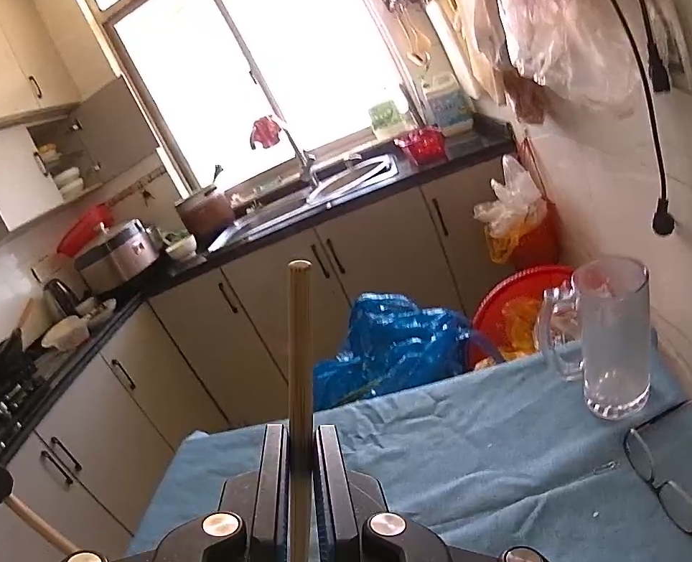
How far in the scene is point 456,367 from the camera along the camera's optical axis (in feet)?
2.541

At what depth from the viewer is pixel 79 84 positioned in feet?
5.656

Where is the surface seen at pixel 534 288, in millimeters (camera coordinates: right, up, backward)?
(403, -10, -883)

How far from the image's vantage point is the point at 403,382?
718 millimetres

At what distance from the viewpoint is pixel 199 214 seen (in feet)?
5.854

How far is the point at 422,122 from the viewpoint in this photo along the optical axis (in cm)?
168.7

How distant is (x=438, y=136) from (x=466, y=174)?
0.555 ft

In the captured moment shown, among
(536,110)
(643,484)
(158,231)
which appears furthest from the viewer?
(158,231)

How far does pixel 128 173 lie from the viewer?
75.57 inches

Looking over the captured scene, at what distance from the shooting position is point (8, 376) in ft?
3.539

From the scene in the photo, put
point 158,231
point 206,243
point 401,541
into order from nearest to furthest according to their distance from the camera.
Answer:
1. point 401,541
2. point 206,243
3. point 158,231

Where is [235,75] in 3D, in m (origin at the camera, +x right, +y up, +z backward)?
(-0.479, 0.957, -1.825)

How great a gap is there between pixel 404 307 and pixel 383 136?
112.7cm

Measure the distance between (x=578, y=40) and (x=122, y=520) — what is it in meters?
1.563

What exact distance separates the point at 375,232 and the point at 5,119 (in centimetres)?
151.7

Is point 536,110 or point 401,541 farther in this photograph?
point 536,110

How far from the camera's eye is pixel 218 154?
1.982 m

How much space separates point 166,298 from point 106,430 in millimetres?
580

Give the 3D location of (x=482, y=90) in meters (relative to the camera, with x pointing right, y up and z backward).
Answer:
(0.454, 0.622, -1.300)

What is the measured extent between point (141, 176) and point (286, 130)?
0.778m

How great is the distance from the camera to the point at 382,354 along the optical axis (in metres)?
0.907

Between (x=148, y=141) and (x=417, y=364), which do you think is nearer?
(x=417, y=364)

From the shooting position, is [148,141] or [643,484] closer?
[643,484]
